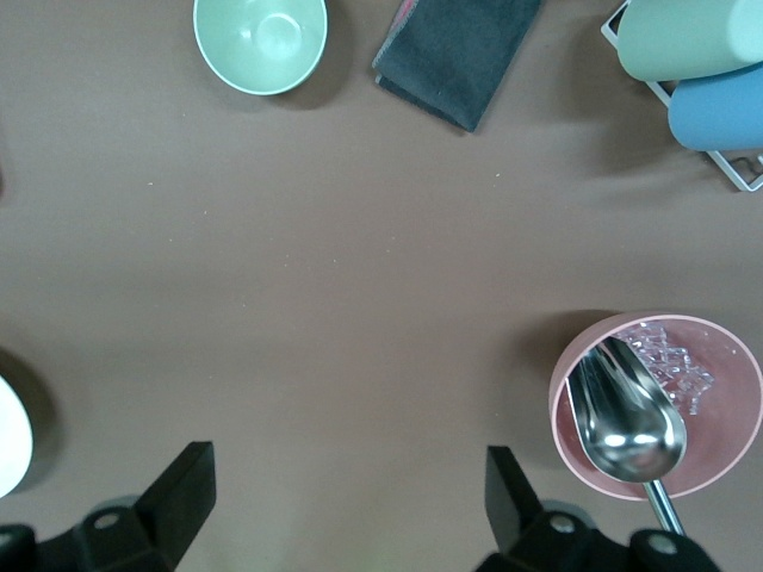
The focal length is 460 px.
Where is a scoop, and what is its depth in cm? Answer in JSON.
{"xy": [632, 429], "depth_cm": 44.9}
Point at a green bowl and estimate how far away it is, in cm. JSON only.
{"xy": [264, 47], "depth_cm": 44.8}
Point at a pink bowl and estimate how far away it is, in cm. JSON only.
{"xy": [724, 428], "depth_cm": 46.8}
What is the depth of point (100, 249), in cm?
51.9
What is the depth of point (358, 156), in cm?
48.0
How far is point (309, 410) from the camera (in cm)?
55.7
